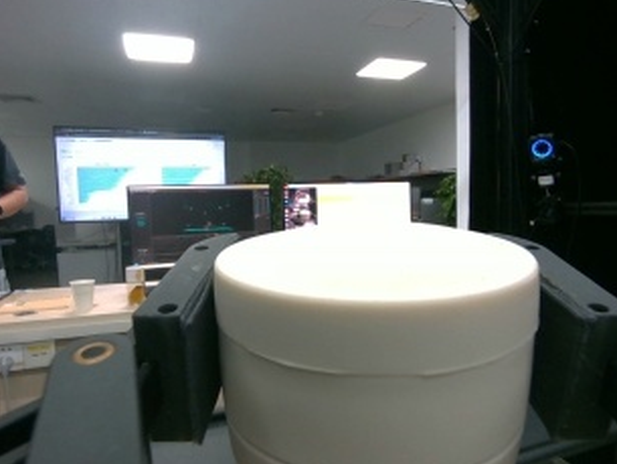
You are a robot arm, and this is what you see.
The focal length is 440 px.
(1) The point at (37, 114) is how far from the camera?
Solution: Approximately 512.9 centimeters
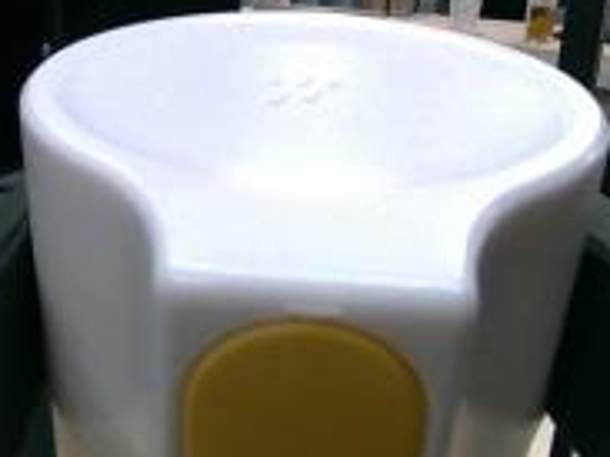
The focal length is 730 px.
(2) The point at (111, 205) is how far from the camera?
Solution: Approximately 6.5 centimeters
